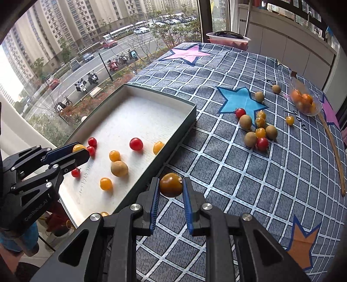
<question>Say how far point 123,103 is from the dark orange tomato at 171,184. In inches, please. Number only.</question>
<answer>10.9</answer>
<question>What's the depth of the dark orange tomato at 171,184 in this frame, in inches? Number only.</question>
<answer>4.5</answer>
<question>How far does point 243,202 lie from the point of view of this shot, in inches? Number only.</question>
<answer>6.5</answer>
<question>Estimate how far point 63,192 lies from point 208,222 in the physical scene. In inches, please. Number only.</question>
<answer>11.1</answer>
